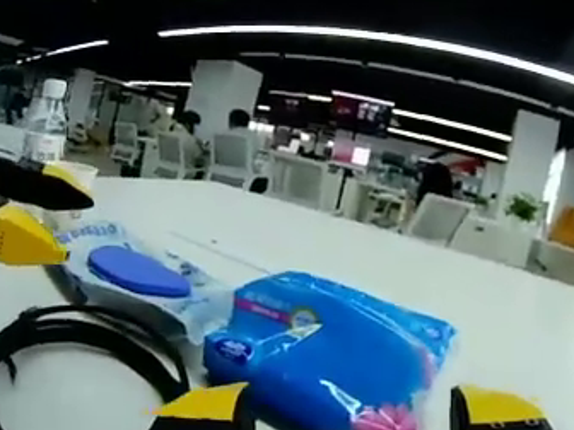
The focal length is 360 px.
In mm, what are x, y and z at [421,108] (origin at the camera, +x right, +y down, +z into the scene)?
(1684, -1394, 4275)

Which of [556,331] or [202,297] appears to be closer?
[202,297]

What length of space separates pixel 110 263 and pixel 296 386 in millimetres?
202

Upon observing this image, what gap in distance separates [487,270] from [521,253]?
2217 mm

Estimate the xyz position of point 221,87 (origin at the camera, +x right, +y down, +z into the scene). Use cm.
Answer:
(-90.9, -168.1, 455.9)

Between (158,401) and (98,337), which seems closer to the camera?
(158,401)

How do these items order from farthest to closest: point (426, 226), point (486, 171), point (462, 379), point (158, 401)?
point (486, 171) > point (426, 226) > point (462, 379) > point (158, 401)

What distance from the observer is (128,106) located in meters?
4.704

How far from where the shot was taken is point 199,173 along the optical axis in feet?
11.254

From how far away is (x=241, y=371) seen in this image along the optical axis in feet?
0.603

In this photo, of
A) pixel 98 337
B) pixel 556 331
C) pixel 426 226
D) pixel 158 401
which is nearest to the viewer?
pixel 158 401

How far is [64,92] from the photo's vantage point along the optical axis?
1.236 ft

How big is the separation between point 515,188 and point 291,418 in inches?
178.94

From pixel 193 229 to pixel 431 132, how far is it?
4283mm

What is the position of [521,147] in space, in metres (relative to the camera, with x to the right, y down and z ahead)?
(2.839, -0.869, 3.703)

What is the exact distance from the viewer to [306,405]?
0.547 feet

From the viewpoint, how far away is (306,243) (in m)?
0.639

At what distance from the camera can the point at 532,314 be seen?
0.443 meters

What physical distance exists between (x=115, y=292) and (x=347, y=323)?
167 mm

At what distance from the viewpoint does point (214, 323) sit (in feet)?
0.772

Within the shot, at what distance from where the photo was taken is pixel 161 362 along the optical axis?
19.4 cm

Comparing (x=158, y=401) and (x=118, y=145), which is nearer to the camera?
(x=158, y=401)

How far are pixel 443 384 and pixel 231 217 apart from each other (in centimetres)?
55.9
